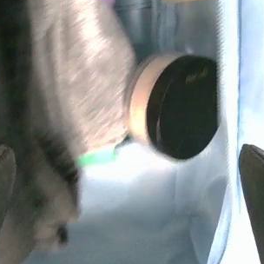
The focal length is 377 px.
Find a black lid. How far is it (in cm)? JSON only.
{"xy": [184, 106], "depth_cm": 21.1}
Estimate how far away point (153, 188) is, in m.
0.276
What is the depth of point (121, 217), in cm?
28.4
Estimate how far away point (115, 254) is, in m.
0.274
